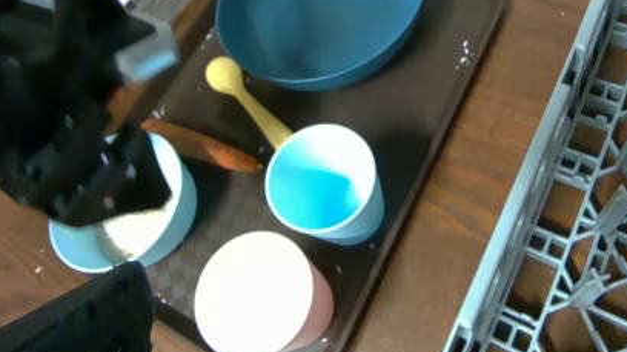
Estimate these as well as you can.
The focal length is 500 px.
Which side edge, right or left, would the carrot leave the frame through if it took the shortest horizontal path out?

left

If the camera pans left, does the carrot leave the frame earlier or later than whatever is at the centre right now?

later

